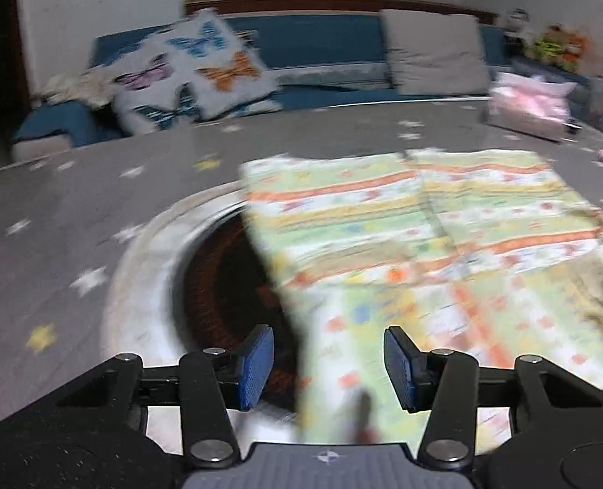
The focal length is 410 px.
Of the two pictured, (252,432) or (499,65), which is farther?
(499,65)

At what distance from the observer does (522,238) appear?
304 millimetres

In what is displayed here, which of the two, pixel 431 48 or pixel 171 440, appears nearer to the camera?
pixel 171 440

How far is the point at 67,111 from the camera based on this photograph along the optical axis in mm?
1089

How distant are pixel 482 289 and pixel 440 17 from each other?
2.132 metres

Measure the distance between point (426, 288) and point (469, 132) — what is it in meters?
0.360

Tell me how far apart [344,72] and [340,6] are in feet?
1.836

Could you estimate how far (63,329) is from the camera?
0.764 ft

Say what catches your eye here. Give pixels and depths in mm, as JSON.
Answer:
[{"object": "butterfly cushion", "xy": [196, 74], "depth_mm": 1395}, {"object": "grey star-patterned table", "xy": [29, 235], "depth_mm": 320}]

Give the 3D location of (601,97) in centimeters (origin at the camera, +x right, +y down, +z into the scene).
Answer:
(151.5, -75.0, 153.1)

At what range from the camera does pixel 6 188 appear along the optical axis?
0.400m

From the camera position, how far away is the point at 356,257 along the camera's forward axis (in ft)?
0.966

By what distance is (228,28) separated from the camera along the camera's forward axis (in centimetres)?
151.4

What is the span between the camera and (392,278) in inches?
10.81

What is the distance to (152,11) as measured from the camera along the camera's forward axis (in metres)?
1.593

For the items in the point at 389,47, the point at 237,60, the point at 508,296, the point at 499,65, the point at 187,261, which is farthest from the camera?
the point at 499,65

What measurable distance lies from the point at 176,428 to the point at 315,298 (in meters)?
0.118

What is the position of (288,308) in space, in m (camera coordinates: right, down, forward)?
(-0.009, 0.042, 0.260)
